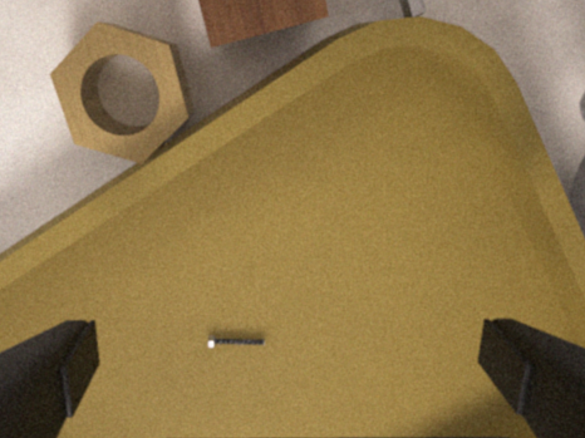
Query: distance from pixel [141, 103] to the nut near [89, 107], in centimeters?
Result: 2.0 centimeters
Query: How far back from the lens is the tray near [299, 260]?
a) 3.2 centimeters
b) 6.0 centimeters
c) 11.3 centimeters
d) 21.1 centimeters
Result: d
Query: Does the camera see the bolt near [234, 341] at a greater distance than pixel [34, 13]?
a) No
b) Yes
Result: b
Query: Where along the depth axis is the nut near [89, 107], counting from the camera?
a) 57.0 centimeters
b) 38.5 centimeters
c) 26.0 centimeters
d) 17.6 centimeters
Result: d
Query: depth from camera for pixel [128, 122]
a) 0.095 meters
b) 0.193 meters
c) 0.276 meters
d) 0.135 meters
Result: b
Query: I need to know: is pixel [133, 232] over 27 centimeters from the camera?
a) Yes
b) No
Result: b
